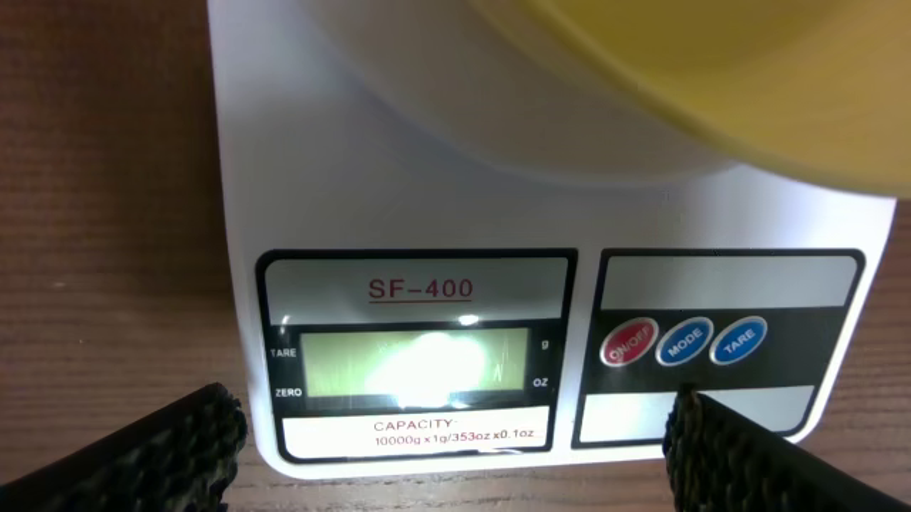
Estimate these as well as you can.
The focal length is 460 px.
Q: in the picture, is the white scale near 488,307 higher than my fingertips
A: yes
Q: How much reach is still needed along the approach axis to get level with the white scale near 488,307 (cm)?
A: 1.8
